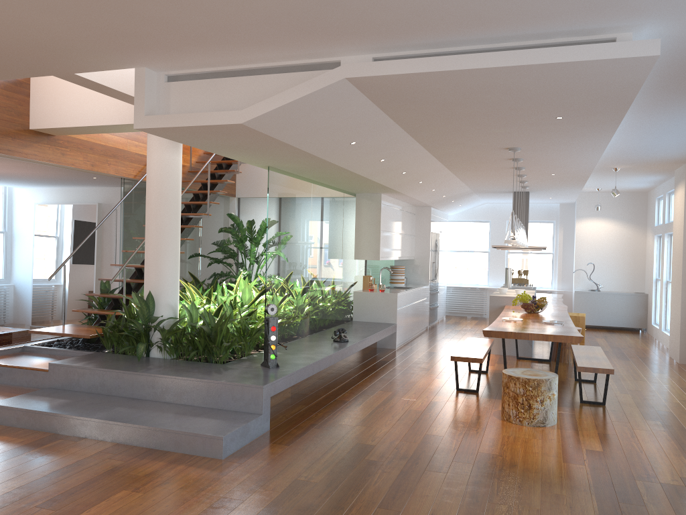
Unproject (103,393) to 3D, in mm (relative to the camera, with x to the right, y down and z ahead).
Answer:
(-2028, 1148, 5029)

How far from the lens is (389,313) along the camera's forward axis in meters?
8.69

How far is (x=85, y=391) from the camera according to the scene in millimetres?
5093

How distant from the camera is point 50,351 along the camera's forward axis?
5927mm

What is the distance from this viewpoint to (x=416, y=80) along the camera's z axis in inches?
150

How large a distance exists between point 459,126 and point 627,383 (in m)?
3.69

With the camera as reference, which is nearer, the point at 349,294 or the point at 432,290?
the point at 349,294

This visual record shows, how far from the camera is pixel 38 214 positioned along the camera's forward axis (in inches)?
395

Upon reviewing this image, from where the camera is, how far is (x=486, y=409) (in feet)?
17.9

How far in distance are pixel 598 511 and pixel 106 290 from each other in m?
5.58

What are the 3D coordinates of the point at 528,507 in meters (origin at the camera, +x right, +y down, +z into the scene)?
(1.05, 1.41, 3.36)

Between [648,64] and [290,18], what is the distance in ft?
6.71

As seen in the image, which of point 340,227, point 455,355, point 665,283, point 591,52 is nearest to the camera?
point 591,52

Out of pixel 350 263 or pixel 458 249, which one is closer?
pixel 350 263

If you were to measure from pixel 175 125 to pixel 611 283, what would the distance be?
10.2 metres

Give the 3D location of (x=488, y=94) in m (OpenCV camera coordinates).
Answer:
(1.01, -1.13, 4.11)

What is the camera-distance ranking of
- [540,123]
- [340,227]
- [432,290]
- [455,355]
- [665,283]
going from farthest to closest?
[432,290]
[665,283]
[340,227]
[455,355]
[540,123]

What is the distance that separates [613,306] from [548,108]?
821cm

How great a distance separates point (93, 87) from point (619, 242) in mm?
10341

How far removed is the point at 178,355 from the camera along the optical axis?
18.4 ft

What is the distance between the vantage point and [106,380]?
502 cm

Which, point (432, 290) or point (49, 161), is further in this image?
point (432, 290)

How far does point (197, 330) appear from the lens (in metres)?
5.47
